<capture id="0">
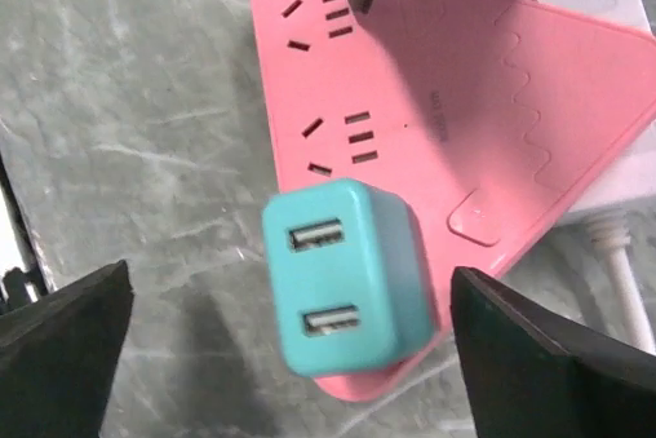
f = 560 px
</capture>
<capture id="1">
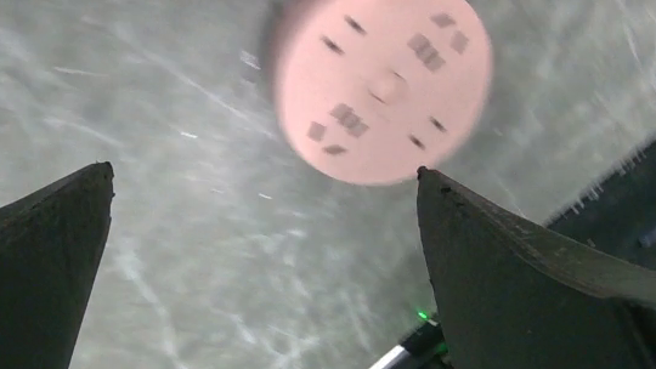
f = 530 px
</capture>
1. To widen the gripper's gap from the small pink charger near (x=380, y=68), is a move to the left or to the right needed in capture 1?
Left.
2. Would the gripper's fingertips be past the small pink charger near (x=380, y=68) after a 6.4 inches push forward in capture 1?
Yes.
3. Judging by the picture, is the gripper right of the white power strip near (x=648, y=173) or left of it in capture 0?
Left.
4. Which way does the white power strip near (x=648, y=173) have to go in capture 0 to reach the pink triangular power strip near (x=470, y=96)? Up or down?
Up.
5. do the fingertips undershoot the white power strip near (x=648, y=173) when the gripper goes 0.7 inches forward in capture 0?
Yes.
